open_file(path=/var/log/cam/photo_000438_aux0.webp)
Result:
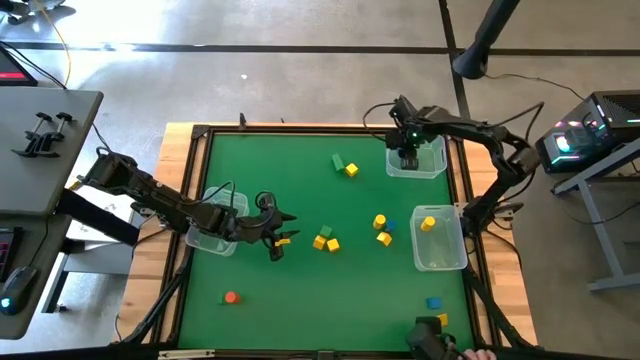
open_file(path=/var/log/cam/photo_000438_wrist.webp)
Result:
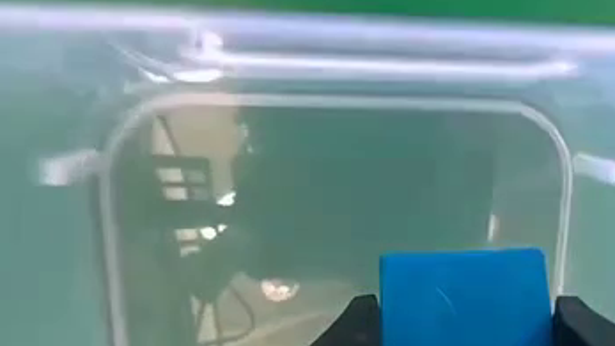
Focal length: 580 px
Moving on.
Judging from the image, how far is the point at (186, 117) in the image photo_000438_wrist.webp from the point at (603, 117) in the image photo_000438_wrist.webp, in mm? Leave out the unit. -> 113
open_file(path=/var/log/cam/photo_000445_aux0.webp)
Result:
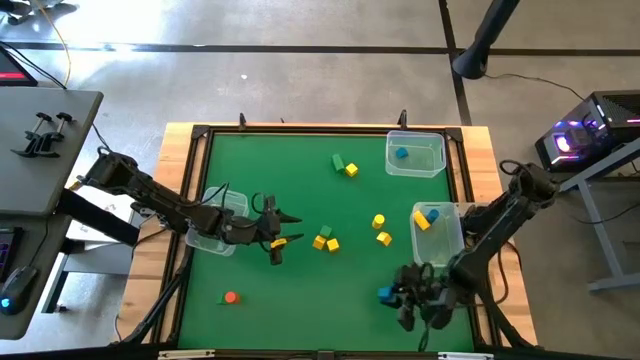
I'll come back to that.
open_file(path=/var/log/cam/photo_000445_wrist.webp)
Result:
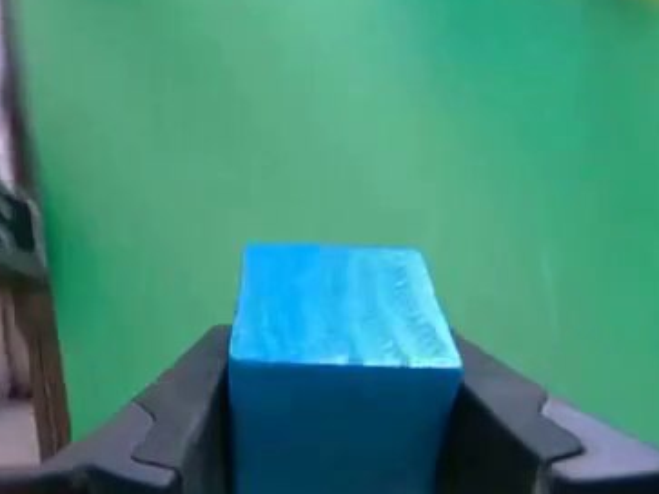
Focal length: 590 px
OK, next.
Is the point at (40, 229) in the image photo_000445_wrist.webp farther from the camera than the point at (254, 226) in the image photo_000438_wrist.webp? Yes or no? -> Yes.
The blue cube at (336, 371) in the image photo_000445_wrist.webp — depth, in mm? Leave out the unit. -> 76
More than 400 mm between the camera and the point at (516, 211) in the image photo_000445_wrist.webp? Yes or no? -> No.
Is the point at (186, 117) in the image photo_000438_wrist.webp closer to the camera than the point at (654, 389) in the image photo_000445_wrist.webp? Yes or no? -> Yes.
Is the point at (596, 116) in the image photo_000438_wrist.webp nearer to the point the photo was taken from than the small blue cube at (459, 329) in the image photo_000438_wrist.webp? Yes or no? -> No.
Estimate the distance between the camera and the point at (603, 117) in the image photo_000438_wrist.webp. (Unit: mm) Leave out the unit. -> 155
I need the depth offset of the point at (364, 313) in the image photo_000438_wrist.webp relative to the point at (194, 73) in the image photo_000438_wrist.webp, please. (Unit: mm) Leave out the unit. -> -54
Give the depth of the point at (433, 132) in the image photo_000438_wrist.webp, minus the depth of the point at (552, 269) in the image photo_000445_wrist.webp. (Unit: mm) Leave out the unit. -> -54
